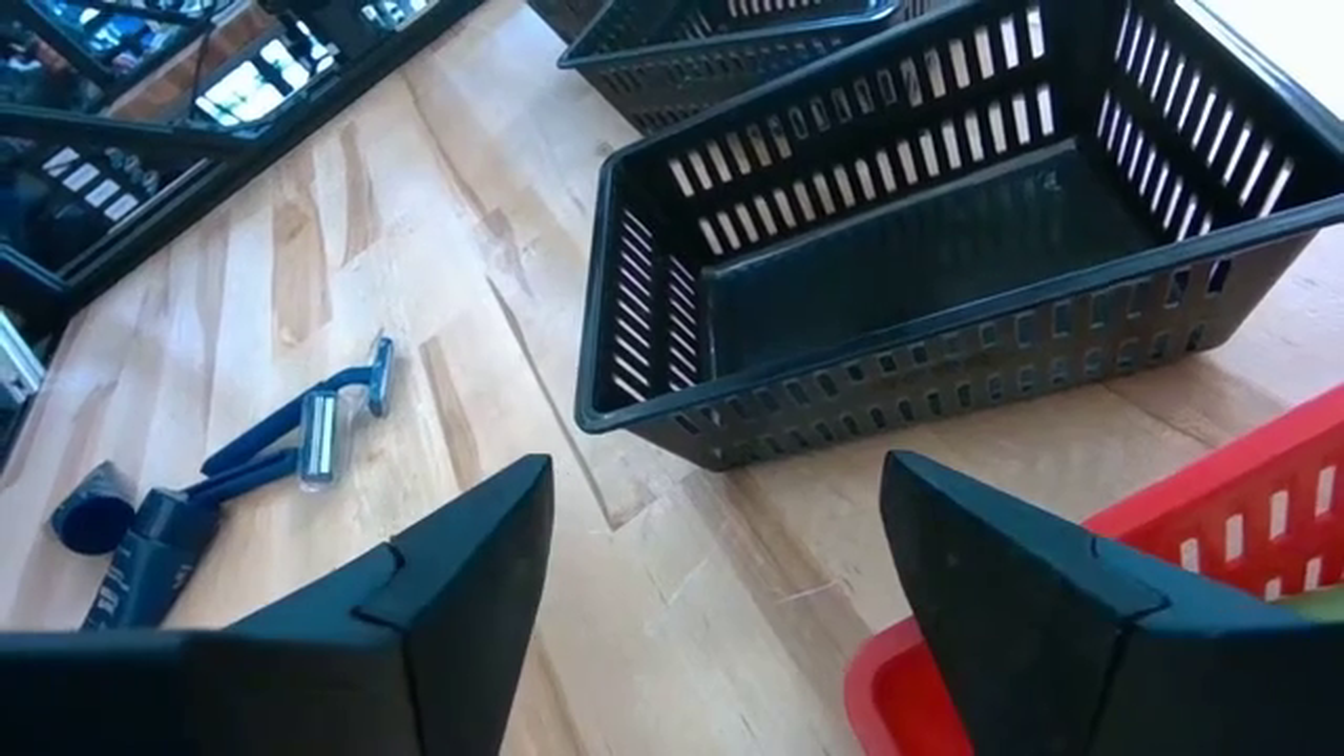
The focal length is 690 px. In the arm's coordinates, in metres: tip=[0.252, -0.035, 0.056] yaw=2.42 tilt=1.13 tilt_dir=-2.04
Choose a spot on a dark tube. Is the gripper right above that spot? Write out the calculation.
Dark tube: pixel (127, 551)
Spot straight below the gripper: (863, 635)
Gap right in the image ≈ -0.289 m
Gap up in the image ≈ 0.072 m
Image right, in the arm's axes = (cos(yaw), sin(yaw)) = (cos(2.42), sin(2.42)) = (-0.751, 0.661)
Image up, in the arm's axes = (-sin(yaw), cos(yaw)) = (-0.661, -0.751)
Move = gap right × image right + gap up × image up = -0.289 × (-0.751, 0.661) + 0.072 × (-0.661, -0.751) = (0.169, -0.245) m
Goal = tip + move = (0.252, -0.035) + (0.169, -0.245) = (0.421, -0.280) m
Length of the move = √(0.169² + (-0.245)²) = 0.298 m
Lined up (within 0.02 m)? 0.298 ≥ 0.02, so no
